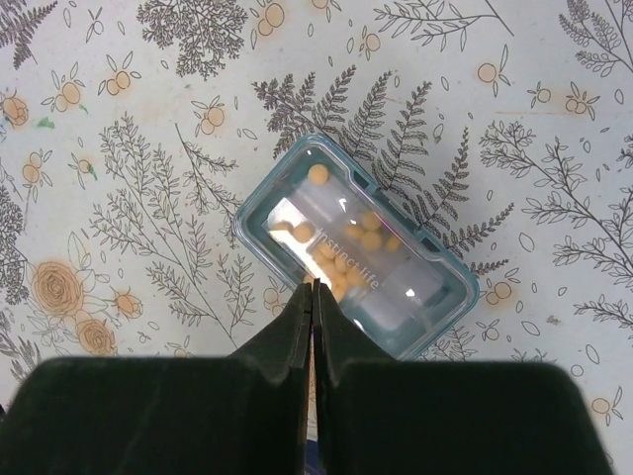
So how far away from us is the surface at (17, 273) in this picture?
Its depth is about 0.266 metres.
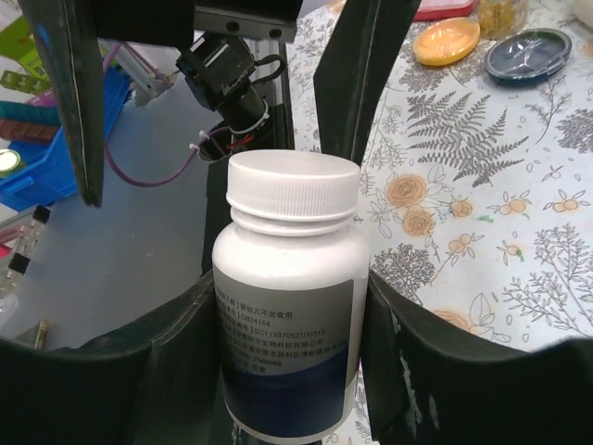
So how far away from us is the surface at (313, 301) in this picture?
Its depth is about 0.099 metres.
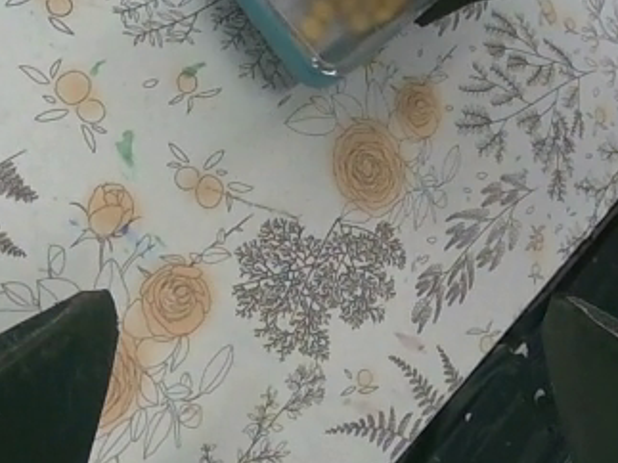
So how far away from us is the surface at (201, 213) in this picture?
Its depth is about 0.282 metres.
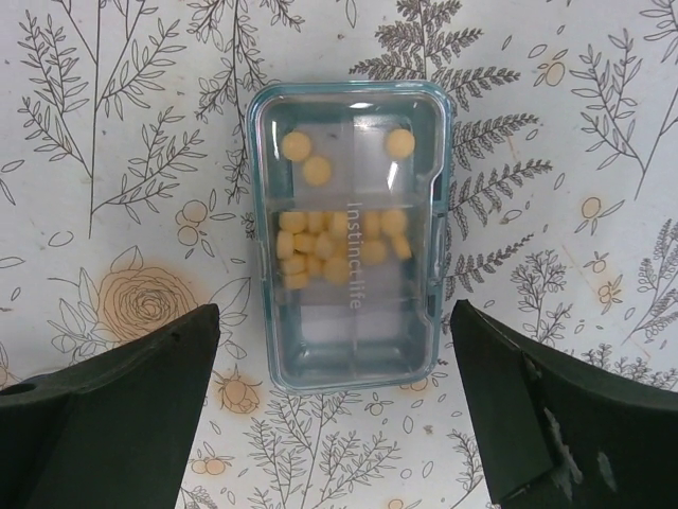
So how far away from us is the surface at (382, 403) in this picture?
Its depth is about 0.197 metres.
